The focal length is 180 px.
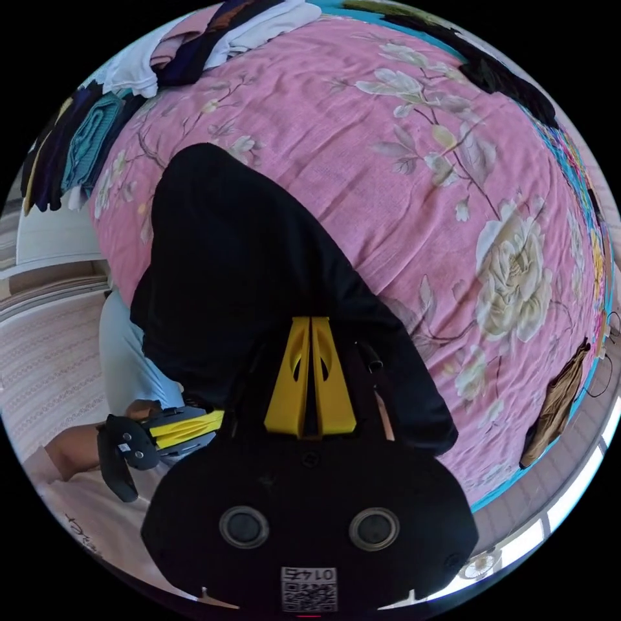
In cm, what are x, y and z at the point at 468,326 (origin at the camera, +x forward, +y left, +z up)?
(14.0, -15.7, -1.0)

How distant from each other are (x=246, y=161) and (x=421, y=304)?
20.6cm

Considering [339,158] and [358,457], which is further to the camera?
[339,158]

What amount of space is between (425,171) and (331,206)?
100 mm

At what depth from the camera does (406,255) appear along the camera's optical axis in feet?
0.450

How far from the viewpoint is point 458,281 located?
0.136 m

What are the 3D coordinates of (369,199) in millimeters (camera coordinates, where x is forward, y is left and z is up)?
(130, -49, 99)

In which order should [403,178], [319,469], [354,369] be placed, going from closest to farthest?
[319,469] < [354,369] < [403,178]

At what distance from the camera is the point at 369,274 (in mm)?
144

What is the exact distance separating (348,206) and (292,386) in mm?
141

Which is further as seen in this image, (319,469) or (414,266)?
(414,266)

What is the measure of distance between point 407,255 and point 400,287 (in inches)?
1.12

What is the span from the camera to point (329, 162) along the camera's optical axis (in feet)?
0.404

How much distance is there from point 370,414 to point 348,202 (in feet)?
0.495

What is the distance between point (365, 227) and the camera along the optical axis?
0.136 metres

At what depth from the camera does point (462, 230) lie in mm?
125

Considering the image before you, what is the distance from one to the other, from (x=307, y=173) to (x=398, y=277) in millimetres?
119

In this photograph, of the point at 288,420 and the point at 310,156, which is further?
the point at 310,156

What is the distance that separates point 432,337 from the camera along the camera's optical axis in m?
0.145

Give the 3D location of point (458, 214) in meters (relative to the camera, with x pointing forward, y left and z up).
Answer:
(0.121, -0.140, 0.097)

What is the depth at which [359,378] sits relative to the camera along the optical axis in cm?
7.5

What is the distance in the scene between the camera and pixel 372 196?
5.06 inches

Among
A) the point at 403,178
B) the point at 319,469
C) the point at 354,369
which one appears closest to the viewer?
the point at 319,469
